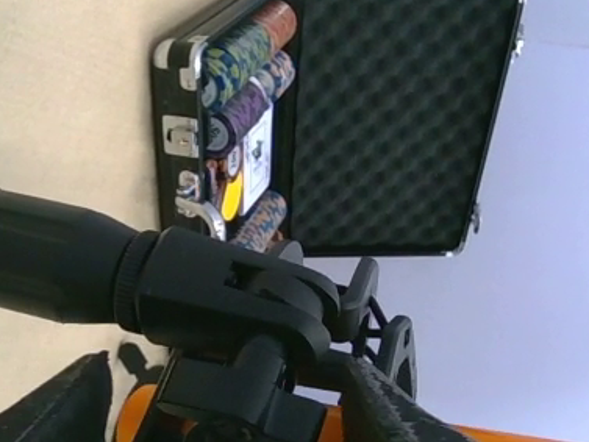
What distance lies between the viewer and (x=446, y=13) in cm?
63.1

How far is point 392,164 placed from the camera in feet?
2.337

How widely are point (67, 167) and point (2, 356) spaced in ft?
0.358

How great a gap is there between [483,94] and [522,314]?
316 millimetres

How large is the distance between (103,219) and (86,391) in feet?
0.121

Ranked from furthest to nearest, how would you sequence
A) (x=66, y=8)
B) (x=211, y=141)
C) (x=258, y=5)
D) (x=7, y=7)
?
(x=258, y=5), (x=211, y=141), (x=66, y=8), (x=7, y=7)

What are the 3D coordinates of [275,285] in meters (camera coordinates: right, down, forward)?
(-0.004, 0.012, 0.125)

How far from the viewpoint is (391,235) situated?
0.757 metres

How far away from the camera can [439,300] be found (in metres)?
0.874

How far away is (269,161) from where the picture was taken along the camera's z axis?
25.95 inches

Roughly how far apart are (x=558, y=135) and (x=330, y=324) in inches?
31.06

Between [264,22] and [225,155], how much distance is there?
0.371ft

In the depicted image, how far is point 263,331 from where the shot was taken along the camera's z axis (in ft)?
0.397

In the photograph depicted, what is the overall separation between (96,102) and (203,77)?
7.9cm

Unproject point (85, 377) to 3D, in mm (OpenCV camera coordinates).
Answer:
(-37, 28, 116)

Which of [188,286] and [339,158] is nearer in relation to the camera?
[188,286]

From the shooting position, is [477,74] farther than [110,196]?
Yes

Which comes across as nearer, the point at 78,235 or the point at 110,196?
the point at 78,235

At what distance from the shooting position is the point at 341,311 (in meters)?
0.136

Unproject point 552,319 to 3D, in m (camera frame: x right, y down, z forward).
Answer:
(0.319, 0.123, 0.843)

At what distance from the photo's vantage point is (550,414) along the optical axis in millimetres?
842

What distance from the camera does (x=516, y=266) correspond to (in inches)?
33.61

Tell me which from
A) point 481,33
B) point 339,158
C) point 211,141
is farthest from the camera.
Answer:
point 339,158
